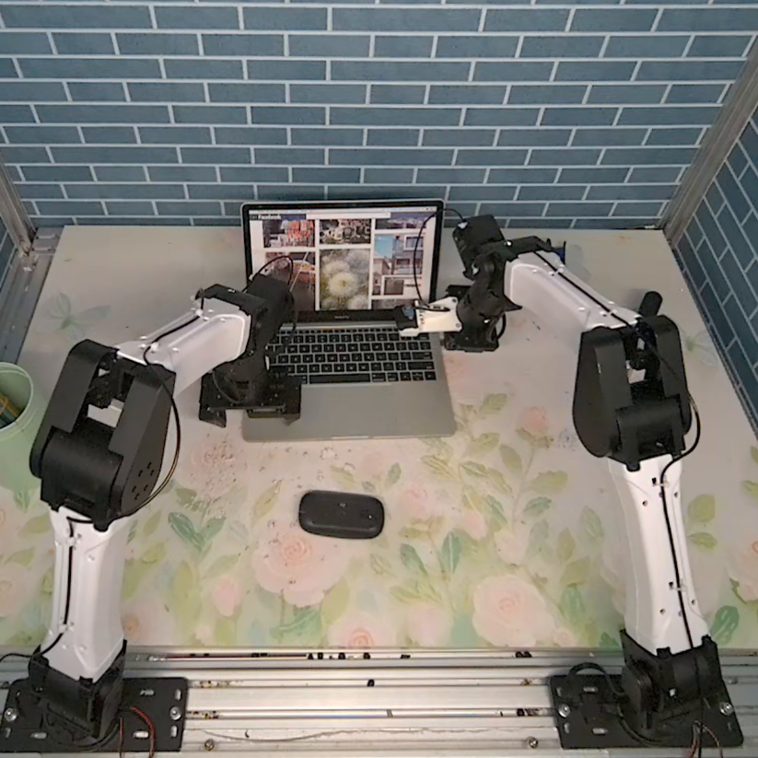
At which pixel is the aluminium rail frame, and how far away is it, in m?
(444, 708), 0.770 m
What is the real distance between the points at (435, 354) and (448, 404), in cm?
8.5
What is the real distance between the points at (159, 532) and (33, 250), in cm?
61.4
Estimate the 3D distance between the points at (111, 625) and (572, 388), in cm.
50.5
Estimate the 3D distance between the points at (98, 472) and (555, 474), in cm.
65.3
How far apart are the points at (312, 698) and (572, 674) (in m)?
0.298
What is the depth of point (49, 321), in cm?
110.8
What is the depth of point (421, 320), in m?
0.973
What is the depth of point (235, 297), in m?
0.767
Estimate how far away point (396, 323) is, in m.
0.978
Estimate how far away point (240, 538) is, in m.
0.881
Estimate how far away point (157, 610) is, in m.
0.826
